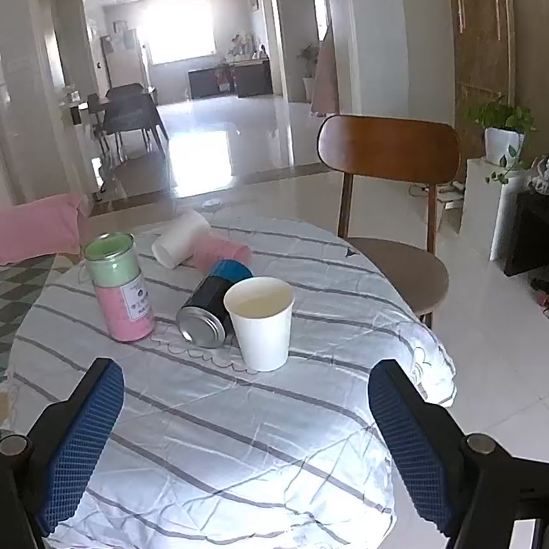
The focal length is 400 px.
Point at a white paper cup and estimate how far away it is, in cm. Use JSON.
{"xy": [259, 305], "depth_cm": 39.8}
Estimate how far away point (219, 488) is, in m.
0.32
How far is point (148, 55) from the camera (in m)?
5.20
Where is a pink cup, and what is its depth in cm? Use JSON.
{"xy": [209, 247], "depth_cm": 58.7}
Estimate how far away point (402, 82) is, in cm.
274.8
